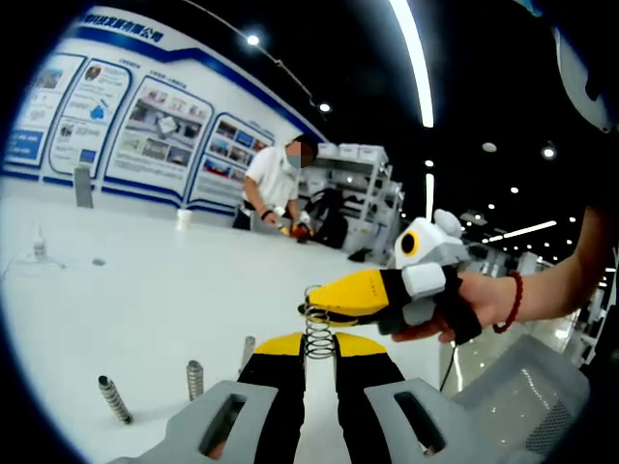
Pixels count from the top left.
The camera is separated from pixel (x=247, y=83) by 1.92 meters.
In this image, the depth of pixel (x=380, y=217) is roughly 3.44 meters.
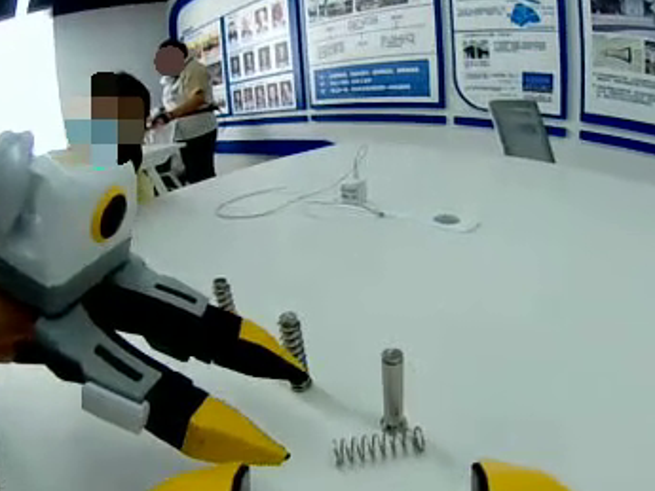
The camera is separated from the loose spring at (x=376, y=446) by 0.21 meters.
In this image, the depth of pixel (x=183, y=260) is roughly 0.51 meters.
